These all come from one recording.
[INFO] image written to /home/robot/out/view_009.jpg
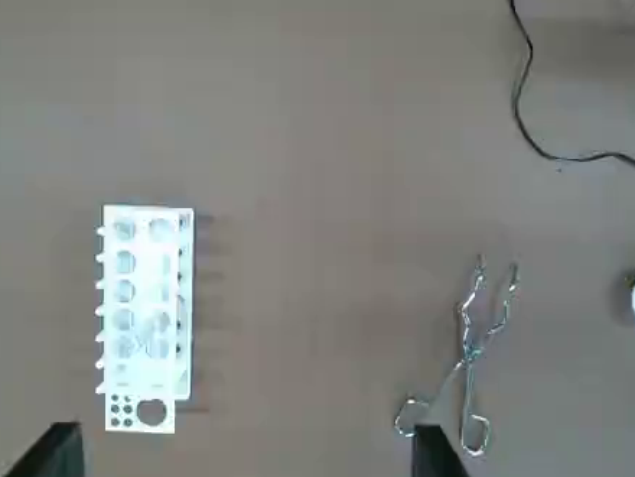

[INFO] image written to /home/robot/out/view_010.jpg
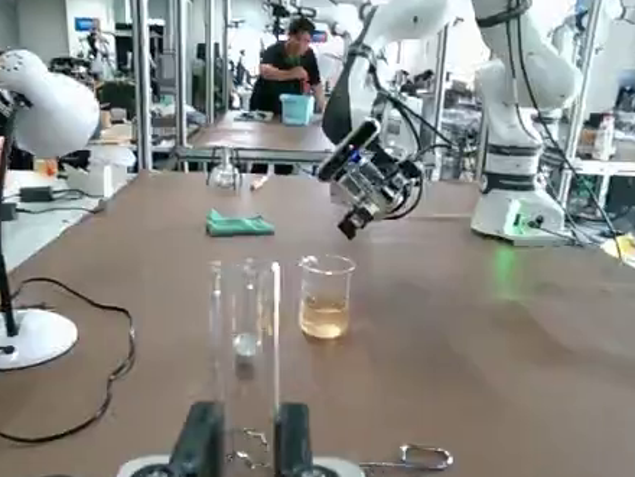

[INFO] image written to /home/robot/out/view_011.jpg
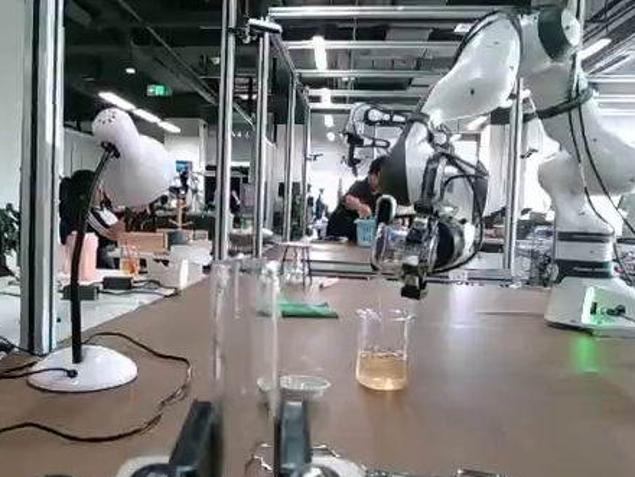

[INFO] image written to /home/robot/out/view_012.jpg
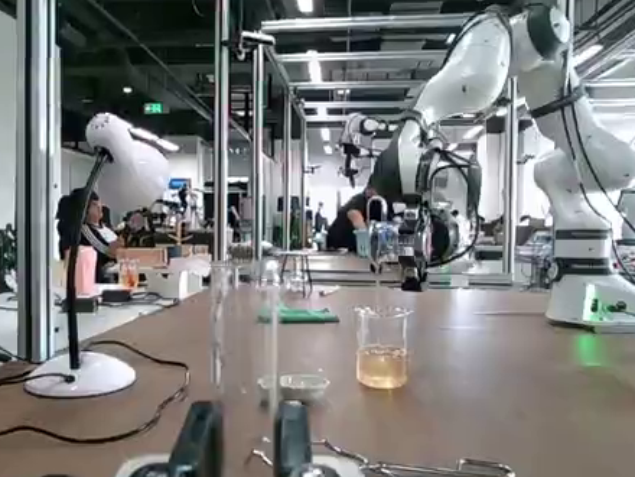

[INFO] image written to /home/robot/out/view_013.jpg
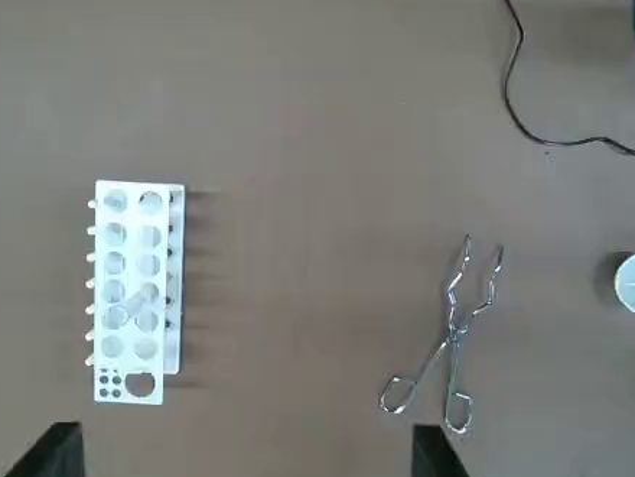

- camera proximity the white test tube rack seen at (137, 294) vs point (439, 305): the white test tube rack seen at (137, 294)
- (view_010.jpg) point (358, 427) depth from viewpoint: 57.8 cm
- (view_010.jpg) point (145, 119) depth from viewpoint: 199.9 cm
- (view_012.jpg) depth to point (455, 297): 173.3 cm
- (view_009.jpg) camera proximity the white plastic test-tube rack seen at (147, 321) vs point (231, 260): the white plastic test-tube rack seen at (147, 321)
